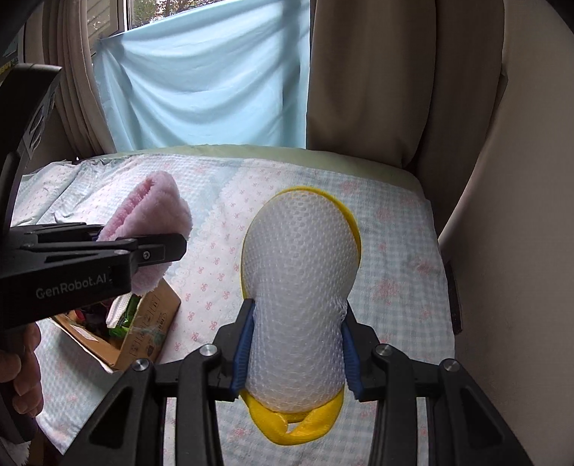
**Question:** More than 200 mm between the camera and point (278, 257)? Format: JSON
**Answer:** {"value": false}

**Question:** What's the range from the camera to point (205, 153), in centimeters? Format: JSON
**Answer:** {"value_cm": 74.3}

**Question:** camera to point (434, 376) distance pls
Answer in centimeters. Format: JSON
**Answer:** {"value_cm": 6.0}

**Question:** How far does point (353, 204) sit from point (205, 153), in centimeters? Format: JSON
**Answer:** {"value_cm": 53.6}

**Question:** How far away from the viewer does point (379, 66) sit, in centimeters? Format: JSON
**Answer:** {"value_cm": 46.4}

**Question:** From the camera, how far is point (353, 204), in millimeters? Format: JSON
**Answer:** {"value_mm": 530}

